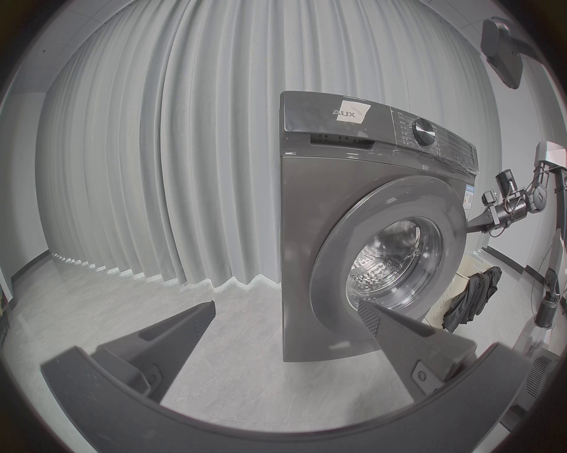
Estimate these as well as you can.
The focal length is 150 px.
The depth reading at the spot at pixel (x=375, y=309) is 0.078 m.
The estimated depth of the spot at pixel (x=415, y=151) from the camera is 0.233 m.
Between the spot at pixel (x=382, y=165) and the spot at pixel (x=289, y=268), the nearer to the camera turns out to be the spot at pixel (x=382, y=165).
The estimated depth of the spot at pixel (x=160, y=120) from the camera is 0.581 m.
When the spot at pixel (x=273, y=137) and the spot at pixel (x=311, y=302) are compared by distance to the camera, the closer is the spot at pixel (x=311, y=302).
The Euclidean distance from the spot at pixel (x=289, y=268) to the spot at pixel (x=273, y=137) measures 0.646 m.
